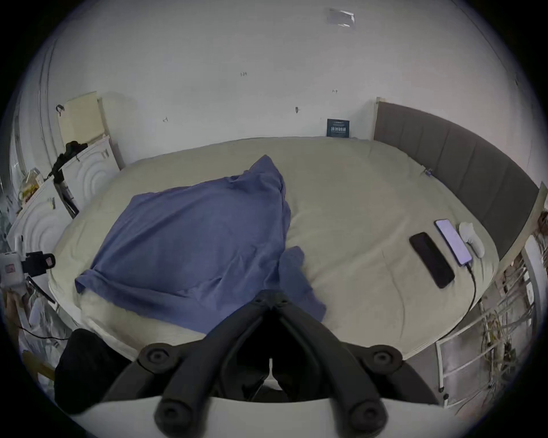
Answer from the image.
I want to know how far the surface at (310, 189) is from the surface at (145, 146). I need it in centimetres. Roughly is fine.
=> About 143 cm
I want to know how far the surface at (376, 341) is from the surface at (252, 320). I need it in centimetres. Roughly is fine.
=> About 24 cm
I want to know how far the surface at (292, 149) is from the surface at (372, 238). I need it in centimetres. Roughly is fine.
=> About 62 cm
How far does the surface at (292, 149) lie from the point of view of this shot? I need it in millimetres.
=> About 778 mm
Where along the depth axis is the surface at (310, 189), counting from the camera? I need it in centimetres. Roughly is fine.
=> About 47 cm
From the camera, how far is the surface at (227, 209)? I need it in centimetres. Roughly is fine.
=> About 41 cm
